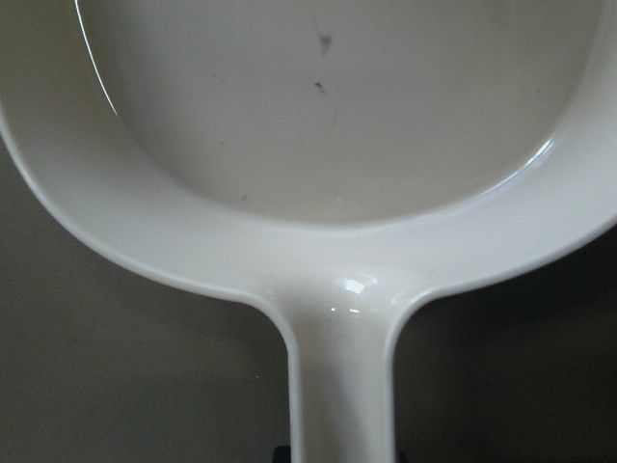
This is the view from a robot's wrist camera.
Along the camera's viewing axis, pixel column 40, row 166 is 149mm out.
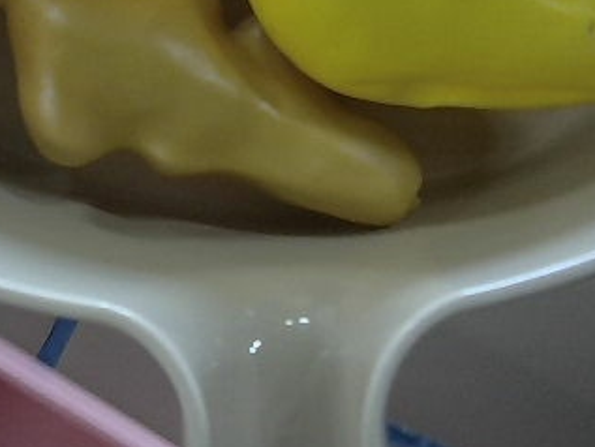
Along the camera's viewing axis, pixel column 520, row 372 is 382mm out.
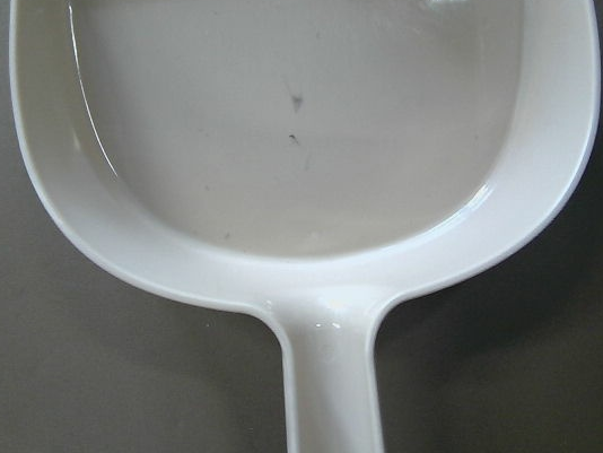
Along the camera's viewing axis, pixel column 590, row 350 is 237mm out.
